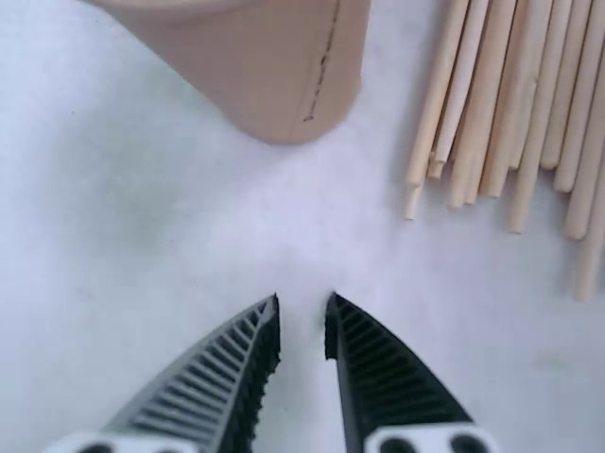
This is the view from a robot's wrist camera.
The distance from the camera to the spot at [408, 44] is 0.157 metres.
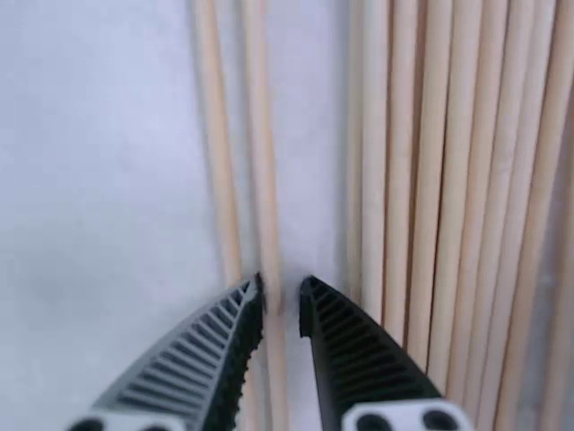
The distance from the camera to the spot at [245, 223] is 0.128 metres.
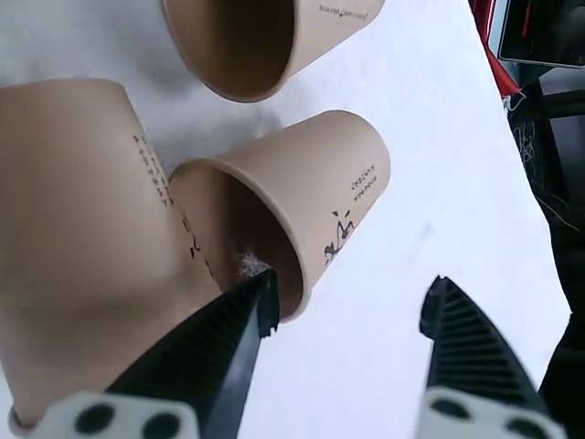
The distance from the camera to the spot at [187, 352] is 0.095 metres.
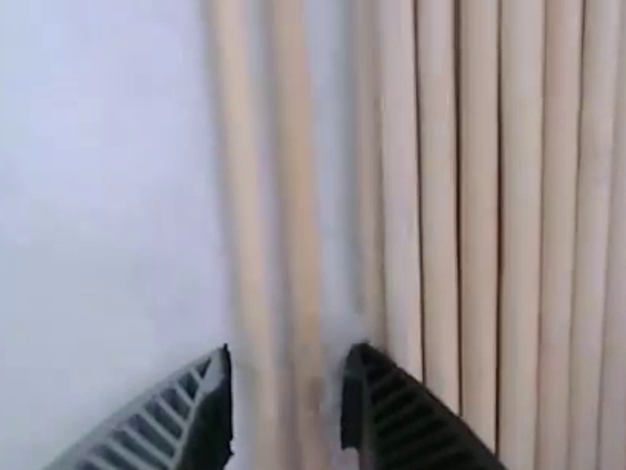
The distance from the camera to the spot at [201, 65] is 0.124 metres.
